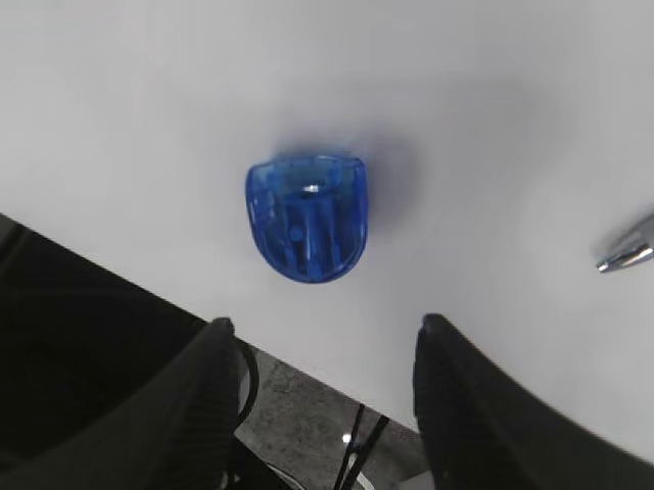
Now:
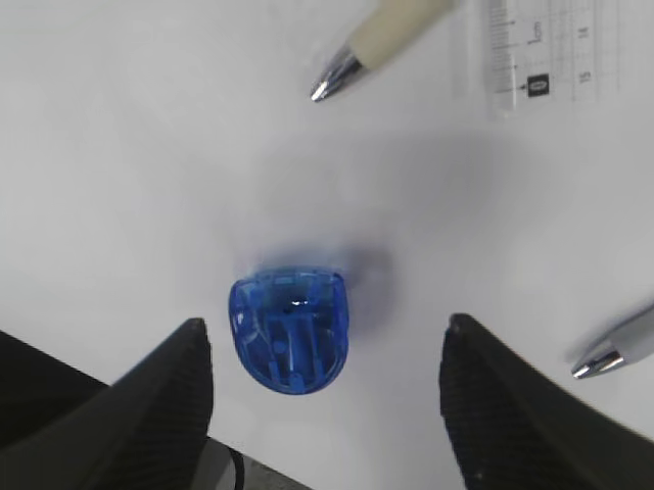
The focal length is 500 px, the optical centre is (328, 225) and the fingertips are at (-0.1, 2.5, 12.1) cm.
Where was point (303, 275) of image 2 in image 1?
[322, 158]
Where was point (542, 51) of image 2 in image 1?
out of view
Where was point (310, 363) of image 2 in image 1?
[327, 251]
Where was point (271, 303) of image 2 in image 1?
[289, 187]
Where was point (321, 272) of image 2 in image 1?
[341, 155]
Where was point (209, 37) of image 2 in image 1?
out of view
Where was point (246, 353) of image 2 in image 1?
[263, 239]
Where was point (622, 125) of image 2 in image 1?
out of view
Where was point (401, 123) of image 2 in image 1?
out of view
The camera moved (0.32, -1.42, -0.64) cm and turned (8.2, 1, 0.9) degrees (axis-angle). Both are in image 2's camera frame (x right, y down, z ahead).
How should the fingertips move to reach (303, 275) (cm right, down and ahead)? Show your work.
Same point in image 1: (322, 158)
Lens distortion: small
Corrected for the turn = (322, 158) rotated by (-8.2, -1, -0.9) degrees = (313, 230)
Disparity in y = 230 - 275 = -45 px
Pixels from centre = 230 - 225 = 5 px
Depth = (focal length * move down - pixels from centre * move ahead) / disparity = (500 * (-1.42) - 5 * (-0.64)) / (-45) = (-710 - (-3.2)) / (-45) = -706.8 / (-45) = 15.7 cm
Right of the camera = (x - centre x) * depth / focal length = (303 - 328) * 15.7 / 500 = -0.8 cm
Down from the camera = (y - centre y) * depth / focal length = (275 - 225) * 15.7 / 500 = 1.6 cm
Offset = (right, down, depth) - fingertips = (-0.8, 1.6, 15.7) - (-0.1, 2.5, 12.1) = (-0.7, -0.9, 3.6) cm
Would closing now pinch that exact spot? no
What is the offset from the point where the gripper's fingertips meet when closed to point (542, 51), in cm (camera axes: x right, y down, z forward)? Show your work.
Same point in image 1: out of view, so can't triangulate
Depth ≈ 13.3 cm
Right of the camera = (x - centre x) * depth / focal length = (542 - 328) * 13.3 / 500 = 5.7 cm
Down from the camera = (y - centre y) * depth / focal length = (51 - 225) * 13.3 / 500 = -4.6 cm
Offset = (right, down, depth) - fingertips = (5.7, -4.6, 13.3) - (-0.1, 2.5, 12.1) = (5.8, -7.1, 1.2) cm
Would closing now pinch that exact spot? no
